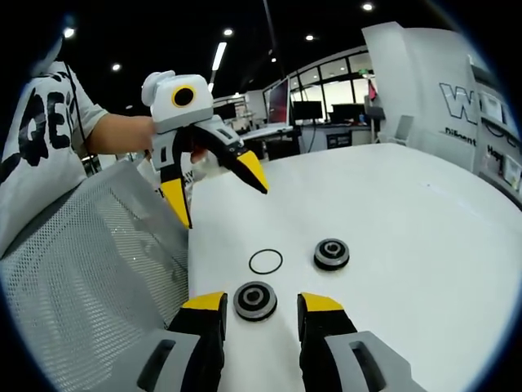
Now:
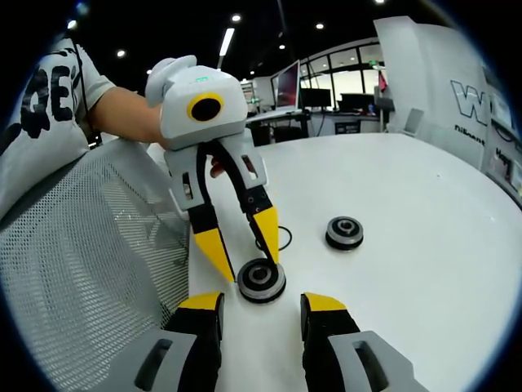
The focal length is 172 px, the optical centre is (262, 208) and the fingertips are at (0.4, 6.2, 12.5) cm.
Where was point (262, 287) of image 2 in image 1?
[255, 307]
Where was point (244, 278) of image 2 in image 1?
[239, 300]
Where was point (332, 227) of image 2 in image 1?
[319, 250]
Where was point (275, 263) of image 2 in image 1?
[266, 285]
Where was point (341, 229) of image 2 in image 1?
[328, 251]
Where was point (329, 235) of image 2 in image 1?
[317, 258]
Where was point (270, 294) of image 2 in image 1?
[263, 313]
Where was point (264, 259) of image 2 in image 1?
[257, 282]
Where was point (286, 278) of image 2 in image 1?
[277, 298]
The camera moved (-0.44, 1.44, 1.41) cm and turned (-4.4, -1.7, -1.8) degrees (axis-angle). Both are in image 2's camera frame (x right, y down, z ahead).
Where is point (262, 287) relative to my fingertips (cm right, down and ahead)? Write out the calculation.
In image 1: (255, 307)
Lens distortion: too large to triangulate
Depth by eye ~ 13.1 cm
Right of the camera ~ 0.0 cm
Down from the camera ~ 6.4 cm
Offset = (right, down, depth) - fingertips = (0.0, 6.4, 13.1) - (0.4, 6.2, 12.5) = (-0.4, 0.2, 0.6) cm
Between the fingers? maybe
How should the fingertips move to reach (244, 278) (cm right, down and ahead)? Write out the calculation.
In image 1: (239, 300)
Lens distortion: too large to triangulate
Depth by eye ~ 14.2 cm
Right of the camera ~ -1.6 cm
Down from the camera ~ 6.0 cm
Offset = (right, down, depth) - fingertips = (-1.6, 6.0, 14.2) - (0.4, 6.2, 12.5) = (-2.0, -0.2, 1.7) cm
Between the fingers? no
